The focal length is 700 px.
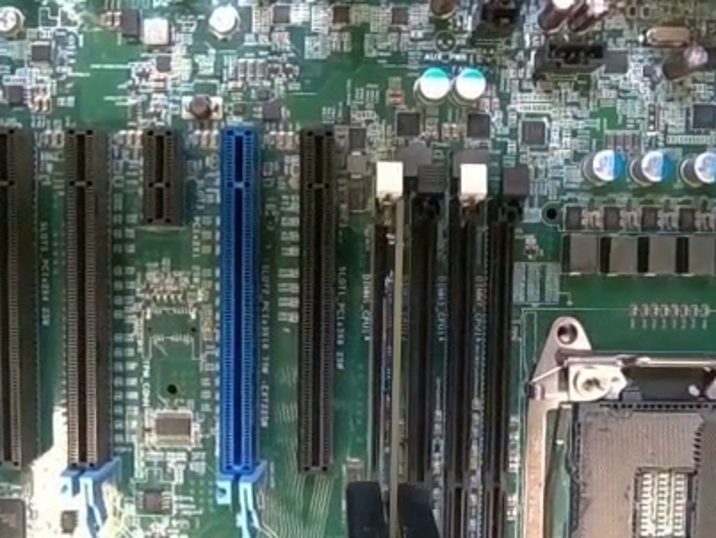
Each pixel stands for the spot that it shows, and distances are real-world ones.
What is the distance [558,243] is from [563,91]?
4.1cm

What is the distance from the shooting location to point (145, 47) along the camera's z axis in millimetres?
189

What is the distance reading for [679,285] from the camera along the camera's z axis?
0.631ft

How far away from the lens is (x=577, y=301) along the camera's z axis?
7.56 inches

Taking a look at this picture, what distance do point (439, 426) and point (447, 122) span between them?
0.270 ft

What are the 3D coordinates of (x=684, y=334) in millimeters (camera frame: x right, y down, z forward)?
(89, 18, 193)

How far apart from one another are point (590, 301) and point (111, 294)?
0.13 m

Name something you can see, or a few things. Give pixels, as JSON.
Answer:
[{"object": "ram", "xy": [396, 369]}]

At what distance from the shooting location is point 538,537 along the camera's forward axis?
7.56 inches

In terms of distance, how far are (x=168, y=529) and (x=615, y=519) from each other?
0.405 ft

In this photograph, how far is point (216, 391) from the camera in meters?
0.19

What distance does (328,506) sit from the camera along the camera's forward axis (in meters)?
0.19

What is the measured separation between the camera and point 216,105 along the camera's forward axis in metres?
0.19

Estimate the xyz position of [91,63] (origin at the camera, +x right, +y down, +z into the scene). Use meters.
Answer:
(-0.072, -0.056, 0.188)

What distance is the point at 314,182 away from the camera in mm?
183
